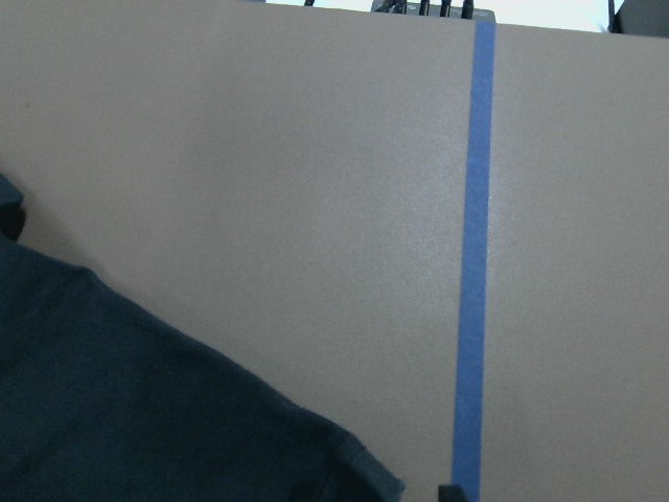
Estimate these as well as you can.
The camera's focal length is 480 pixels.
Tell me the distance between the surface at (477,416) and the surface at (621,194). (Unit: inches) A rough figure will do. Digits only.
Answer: 5
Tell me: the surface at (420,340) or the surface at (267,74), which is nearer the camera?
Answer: surface at (420,340)
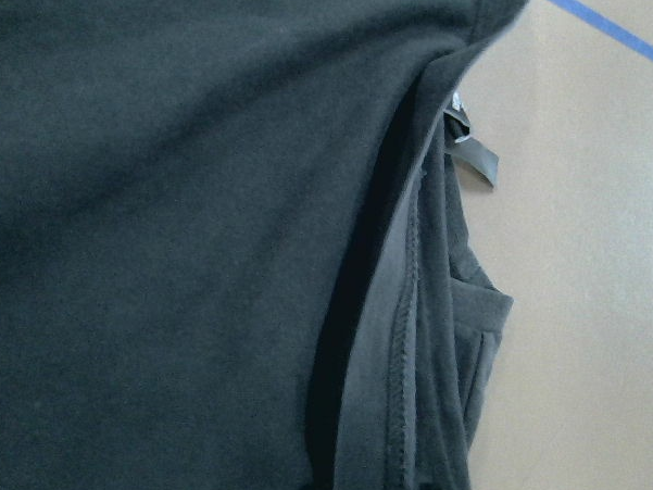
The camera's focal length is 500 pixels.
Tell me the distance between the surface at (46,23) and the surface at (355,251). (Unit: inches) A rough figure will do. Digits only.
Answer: 4
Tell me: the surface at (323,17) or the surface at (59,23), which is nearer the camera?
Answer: surface at (59,23)
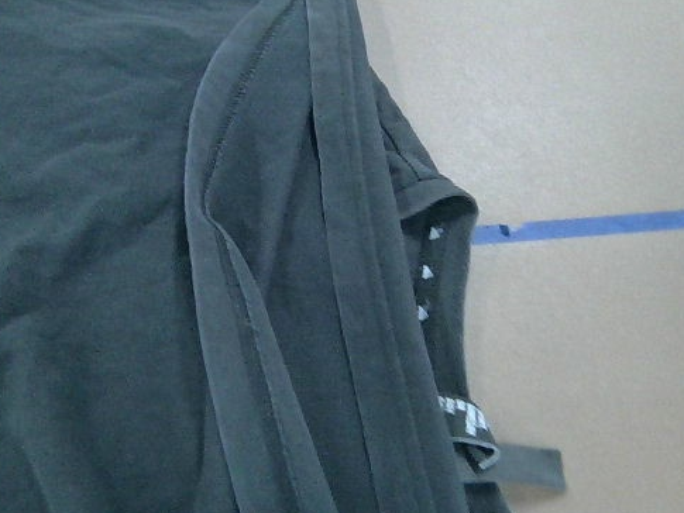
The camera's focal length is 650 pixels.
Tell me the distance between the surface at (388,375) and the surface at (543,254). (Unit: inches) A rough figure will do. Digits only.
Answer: 4
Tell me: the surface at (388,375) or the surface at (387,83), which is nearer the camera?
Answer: surface at (388,375)
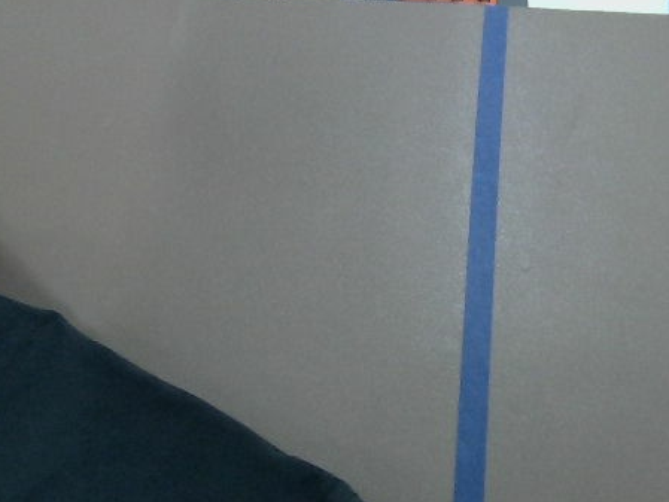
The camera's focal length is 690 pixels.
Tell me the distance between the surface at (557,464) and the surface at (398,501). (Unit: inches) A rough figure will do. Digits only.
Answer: 2
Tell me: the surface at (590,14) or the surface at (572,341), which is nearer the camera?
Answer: surface at (572,341)
